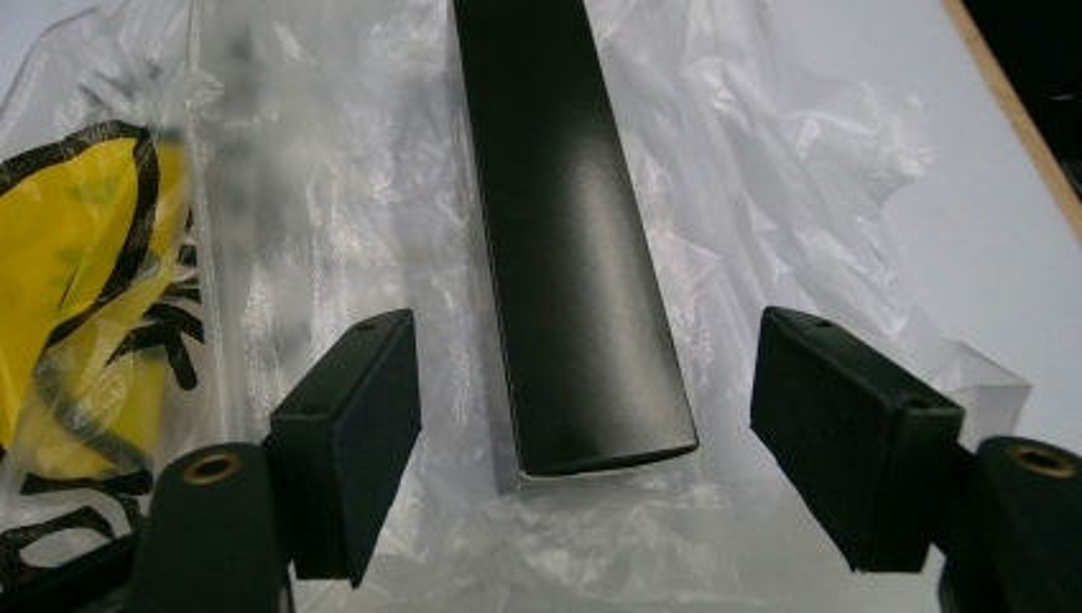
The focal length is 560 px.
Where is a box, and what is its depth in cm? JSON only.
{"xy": [562, 231], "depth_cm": 16.0}
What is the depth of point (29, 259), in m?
0.149
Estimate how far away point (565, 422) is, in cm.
13.9
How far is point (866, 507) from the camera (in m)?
0.071
